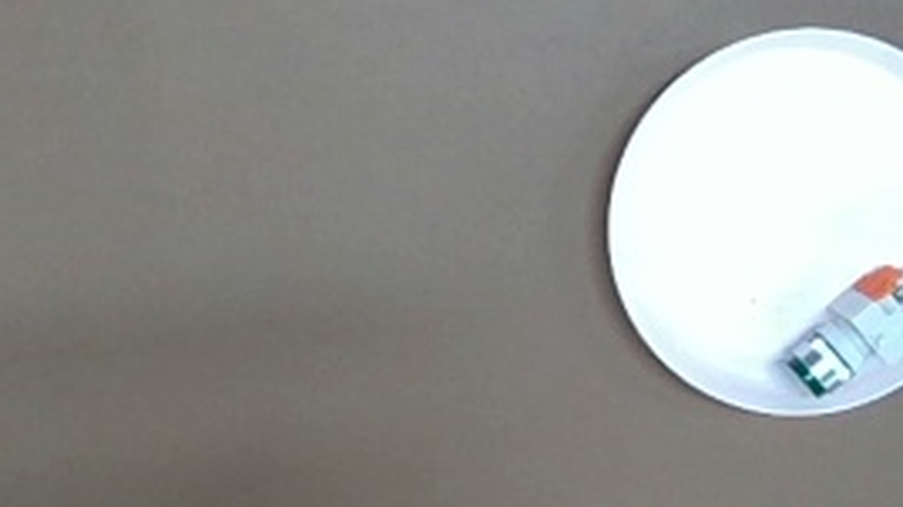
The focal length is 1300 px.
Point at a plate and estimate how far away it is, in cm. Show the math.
Position in the image: (723, 206)
Edge pixels: (803, 28), (803, 414)
Apparent size = 414 − 28 = 386 px
True size ≈ 18.6 cm
Distance = focal length × true size / apparent size = 1300 × 18.6 / 386 = 62.6 cm
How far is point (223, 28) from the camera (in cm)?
62.9
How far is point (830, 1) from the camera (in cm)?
62.0
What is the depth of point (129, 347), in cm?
65.1
